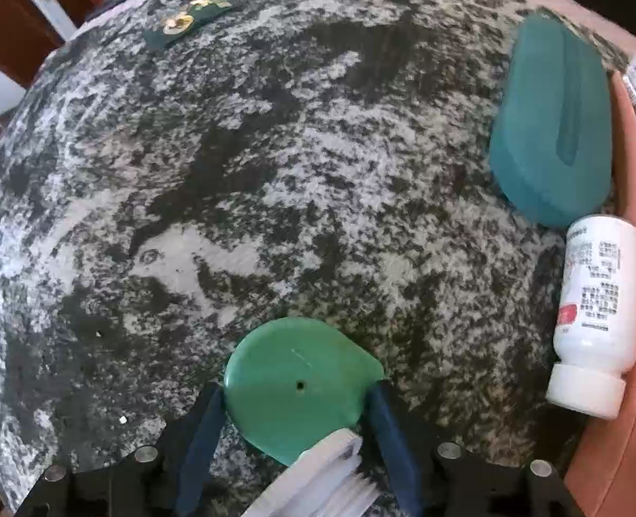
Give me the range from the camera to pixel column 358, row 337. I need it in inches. About 5.3 inches
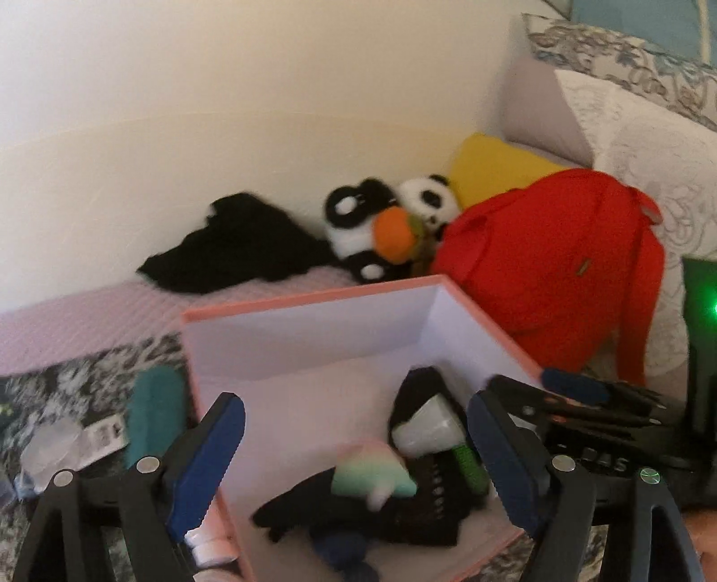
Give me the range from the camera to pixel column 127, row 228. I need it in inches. About 19.5 inches
